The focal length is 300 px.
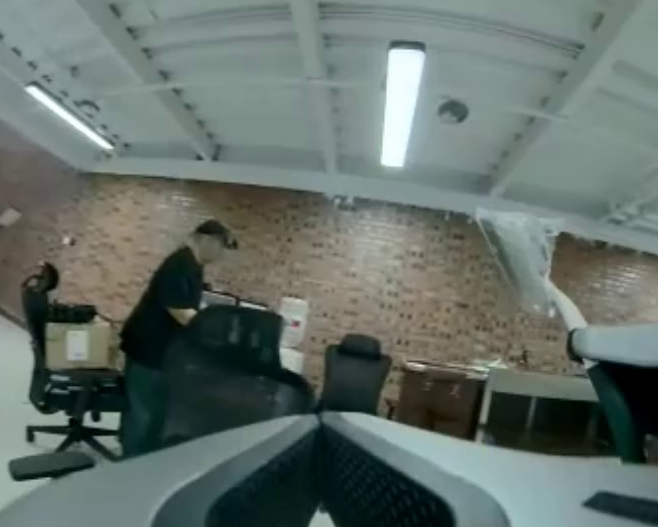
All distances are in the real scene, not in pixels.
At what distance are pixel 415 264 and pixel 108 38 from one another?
182.15 inches

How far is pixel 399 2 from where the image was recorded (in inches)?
77.29

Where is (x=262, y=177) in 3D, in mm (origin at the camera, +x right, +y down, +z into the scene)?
(-1021, -1333, 4481)

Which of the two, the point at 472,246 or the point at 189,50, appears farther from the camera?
the point at 472,246

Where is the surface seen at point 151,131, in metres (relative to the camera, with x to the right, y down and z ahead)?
(-3.027, -2.273, 4.486)

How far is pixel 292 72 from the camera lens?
2971 millimetres

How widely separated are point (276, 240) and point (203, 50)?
2.58 m

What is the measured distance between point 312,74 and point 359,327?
9.873ft

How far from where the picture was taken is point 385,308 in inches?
151.24

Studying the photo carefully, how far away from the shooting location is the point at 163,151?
15.944ft

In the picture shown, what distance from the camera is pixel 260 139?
4321mm

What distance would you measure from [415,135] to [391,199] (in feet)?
3.10

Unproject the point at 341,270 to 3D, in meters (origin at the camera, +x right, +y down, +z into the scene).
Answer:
(0.174, 0.094, 4.025)

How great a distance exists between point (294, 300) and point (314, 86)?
2.63 meters

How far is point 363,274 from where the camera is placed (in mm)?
3979

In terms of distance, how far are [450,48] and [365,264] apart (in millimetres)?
2678

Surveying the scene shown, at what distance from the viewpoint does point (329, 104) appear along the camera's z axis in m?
3.27

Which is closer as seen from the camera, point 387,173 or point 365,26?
point 365,26

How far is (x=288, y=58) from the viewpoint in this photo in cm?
278.5

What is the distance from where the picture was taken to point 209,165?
15.330 feet

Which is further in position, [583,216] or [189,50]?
[583,216]
